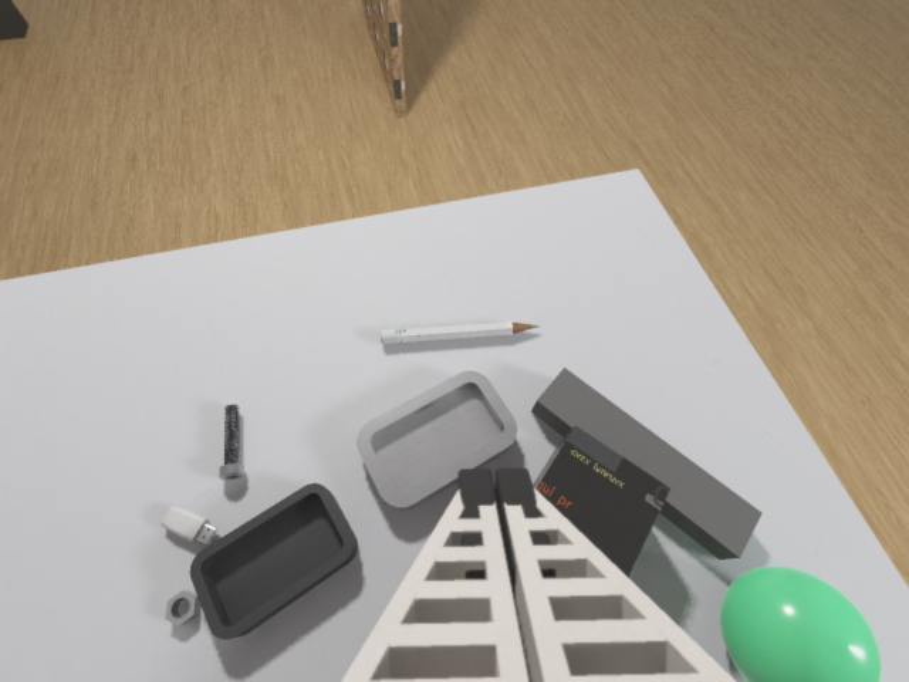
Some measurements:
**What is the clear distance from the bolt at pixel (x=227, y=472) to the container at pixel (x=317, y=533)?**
2.6 centimetres

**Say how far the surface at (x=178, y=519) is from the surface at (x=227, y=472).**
3.2 centimetres

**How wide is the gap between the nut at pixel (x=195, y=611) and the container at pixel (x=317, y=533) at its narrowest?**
0.4 centimetres

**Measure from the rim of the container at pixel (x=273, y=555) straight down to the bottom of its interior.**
1.1 centimetres

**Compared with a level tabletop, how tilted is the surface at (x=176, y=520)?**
2°

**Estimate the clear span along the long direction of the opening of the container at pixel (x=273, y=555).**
6.2 centimetres

